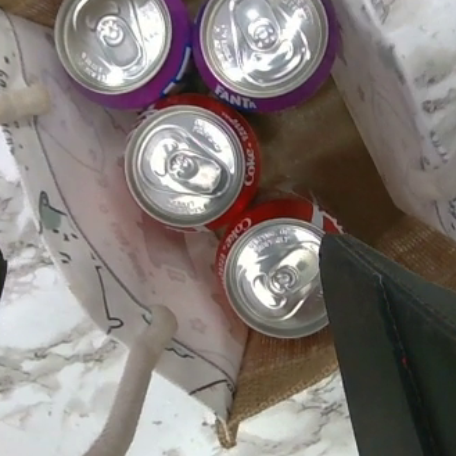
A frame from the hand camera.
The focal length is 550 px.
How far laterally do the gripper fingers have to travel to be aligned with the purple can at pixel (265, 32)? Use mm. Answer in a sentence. For the fingers to line up with the purple can at pixel (265, 32), the hand should shift 41 millimeters to the right.
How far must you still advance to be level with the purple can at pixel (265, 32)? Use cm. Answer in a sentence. Looking down the gripper's axis, the fingertips are behind the purple can at pixel (265, 32) by 11.3 centimeters.
